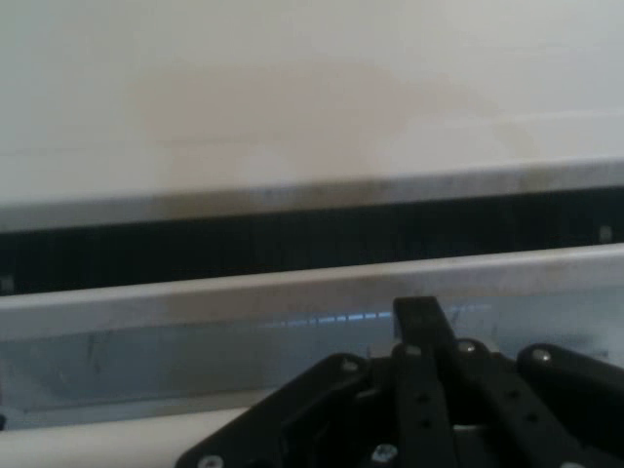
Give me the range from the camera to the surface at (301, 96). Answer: 0.208 m
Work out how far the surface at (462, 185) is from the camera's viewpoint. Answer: 0.200 m
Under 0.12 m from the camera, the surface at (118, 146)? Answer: no
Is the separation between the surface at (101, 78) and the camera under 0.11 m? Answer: no
